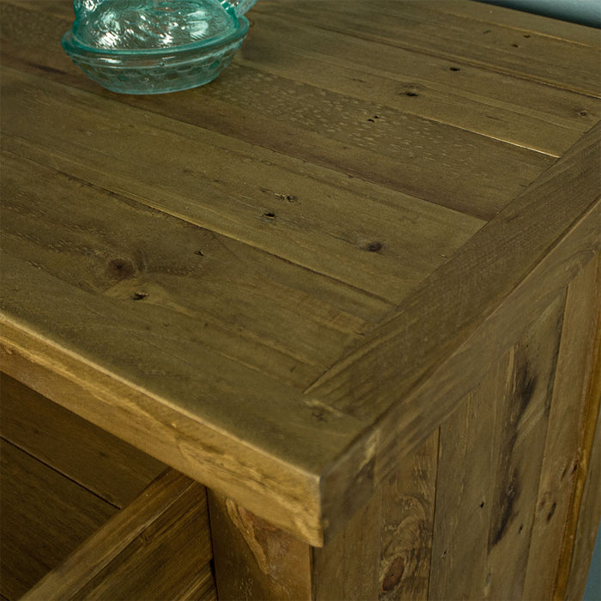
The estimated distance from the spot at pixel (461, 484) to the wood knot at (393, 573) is 69 mm.
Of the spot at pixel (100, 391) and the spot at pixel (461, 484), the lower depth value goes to the spot at pixel (100, 391).
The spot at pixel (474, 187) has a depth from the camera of 747 mm.
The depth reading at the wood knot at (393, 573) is 739 mm.
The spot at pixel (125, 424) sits 645 mm from the camera.
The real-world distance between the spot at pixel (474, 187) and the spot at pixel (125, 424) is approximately 255 mm.
